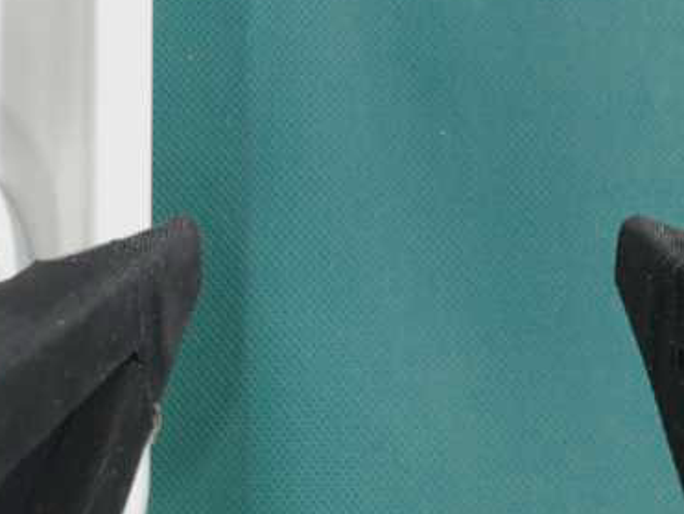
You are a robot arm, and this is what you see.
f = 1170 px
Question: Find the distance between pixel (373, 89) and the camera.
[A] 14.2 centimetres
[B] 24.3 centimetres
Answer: B

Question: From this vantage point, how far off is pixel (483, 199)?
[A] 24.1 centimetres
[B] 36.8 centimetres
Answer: A

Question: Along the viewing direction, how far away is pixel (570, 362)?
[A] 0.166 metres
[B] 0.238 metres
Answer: B

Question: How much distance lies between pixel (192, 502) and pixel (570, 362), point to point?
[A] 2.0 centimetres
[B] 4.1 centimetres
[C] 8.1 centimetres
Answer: C

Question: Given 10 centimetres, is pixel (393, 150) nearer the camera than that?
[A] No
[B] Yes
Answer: A

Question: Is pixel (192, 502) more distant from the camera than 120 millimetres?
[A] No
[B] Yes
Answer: B

